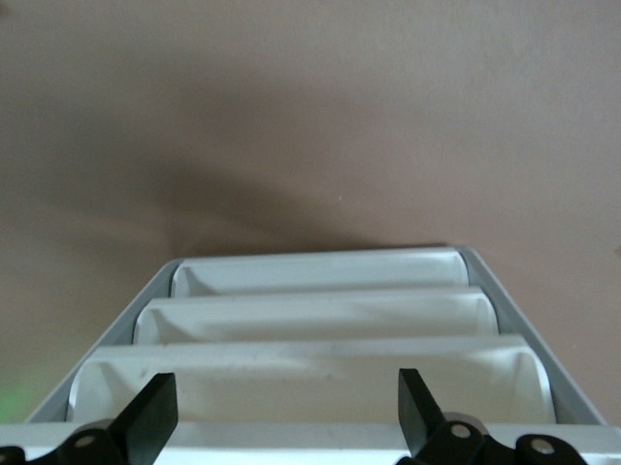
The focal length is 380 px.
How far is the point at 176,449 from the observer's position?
16.0cm

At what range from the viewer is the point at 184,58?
0.289 m

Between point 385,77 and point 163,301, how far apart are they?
246mm

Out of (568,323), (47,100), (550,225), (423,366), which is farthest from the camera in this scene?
(568,323)

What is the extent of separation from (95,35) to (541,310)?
463 mm

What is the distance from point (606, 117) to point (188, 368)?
35.7 centimetres

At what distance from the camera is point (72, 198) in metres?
0.343

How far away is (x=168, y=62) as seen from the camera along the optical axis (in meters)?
0.291

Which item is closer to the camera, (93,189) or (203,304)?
(203,304)

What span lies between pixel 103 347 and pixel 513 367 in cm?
24.5

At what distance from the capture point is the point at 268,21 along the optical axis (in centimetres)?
27.6

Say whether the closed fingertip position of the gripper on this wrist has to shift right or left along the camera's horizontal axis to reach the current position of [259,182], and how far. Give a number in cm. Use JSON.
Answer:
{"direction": "left", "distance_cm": 3.7}

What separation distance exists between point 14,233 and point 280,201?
0.868 feet

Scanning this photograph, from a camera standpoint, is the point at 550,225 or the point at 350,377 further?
the point at 550,225

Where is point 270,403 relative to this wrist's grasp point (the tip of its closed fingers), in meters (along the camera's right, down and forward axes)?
(-0.016, 0.038, 0.059)

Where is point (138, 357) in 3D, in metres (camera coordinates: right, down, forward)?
(-0.106, 0.073, 0.226)

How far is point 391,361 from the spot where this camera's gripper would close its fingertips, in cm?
7.0

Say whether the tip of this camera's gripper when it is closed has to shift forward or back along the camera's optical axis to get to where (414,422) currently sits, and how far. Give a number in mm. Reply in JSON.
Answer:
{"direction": "back", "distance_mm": 41}

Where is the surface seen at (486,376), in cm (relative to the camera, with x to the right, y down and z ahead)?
(9.6, 7.8, 20.8)

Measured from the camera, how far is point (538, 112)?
0.294m

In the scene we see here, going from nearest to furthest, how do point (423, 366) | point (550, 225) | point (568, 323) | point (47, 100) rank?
point (423, 366), point (47, 100), point (550, 225), point (568, 323)

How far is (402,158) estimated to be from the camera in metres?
0.314

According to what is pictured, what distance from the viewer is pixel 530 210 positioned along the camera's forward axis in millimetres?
328

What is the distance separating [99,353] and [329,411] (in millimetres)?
145

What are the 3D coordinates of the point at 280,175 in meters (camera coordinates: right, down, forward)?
(-0.028, -0.053, 0.325)

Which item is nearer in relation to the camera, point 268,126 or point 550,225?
point 268,126

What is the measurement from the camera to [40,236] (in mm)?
362
